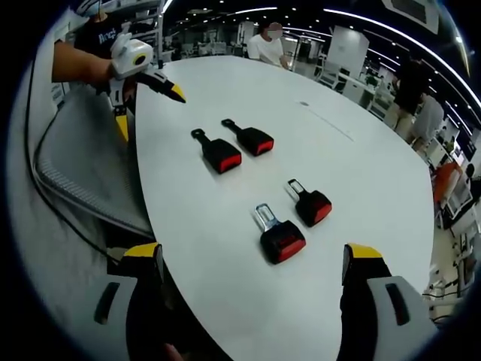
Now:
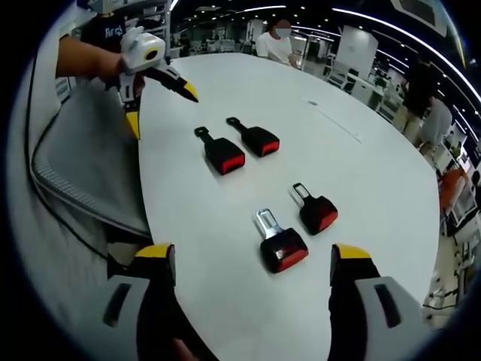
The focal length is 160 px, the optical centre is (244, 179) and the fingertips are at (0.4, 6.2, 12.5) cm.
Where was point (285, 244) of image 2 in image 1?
[283, 235]
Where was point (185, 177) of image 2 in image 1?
[184, 176]
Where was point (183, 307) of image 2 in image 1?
[188, 302]
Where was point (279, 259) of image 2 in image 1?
[279, 249]
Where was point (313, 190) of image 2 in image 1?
[308, 185]
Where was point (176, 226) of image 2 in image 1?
[175, 223]
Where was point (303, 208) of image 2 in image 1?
[298, 202]
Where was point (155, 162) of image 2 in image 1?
[152, 163]
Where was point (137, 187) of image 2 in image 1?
[137, 187]
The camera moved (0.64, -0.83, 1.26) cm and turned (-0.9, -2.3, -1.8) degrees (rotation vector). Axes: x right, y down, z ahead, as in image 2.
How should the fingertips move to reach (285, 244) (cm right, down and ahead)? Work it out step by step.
Same point in image 1: (283, 235)
Lens distortion: too large to triangulate
Depth ~ 18.6 cm
Right of the camera ~ 5.1 cm
Down from the camera ~ 8.1 cm
From the fingertips = (right, down, depth) - fingertips = (5.1, 8.1, 18.6) - (0.4, 6.2, 12.5) = (4.7, 1.9, 6.1) cm
Between the fingers? no
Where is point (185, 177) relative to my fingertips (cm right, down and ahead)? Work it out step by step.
Same point in image 1: (184, 176)
Lens distortion: small
With the camera's turn undone = (184, 176) rotated by (0.9, 2.3, 1.8) degrees = (191, 172)
Parallax in x = 191 - 185 = 6 px, too small to triangulate
Depth ~ 27.0 cm
Right of the camera ~ -10.6 cm
Down from the camera ~ -0.5 cm
From the fingertips = (right, down, depth) - fingertips = (-10.6, -0.5, 27.0) - (0.4, 6.2, 12.5) = (-11.0, -6.7, 14.5) cm
Between the fingers? no
